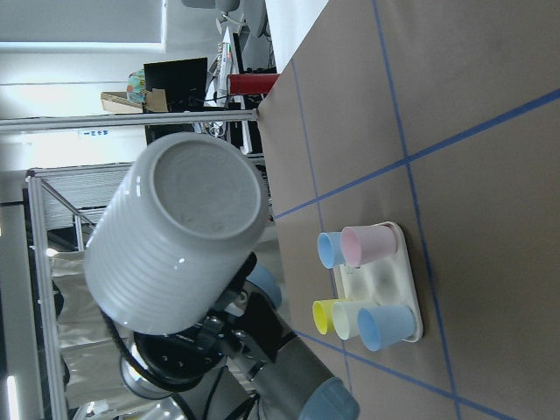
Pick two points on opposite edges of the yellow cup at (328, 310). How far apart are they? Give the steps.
Real span ~ 7.2 cm
Opposite edges: (328, 299), (328, 332)
Apparent span = 332 - 299 = 33 px
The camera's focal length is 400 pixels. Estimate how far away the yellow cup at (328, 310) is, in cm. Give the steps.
Depth = focal length * real span / apparent span = 400 * 7.2 / 33 = 87.3 cm
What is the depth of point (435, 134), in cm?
62.1
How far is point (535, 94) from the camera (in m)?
0.460
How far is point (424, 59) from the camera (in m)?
0.624
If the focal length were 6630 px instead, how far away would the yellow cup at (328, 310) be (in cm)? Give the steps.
Depth = focal length * real span / apparent span = 6630 * 7.2 / 33 = 1446.5 cm
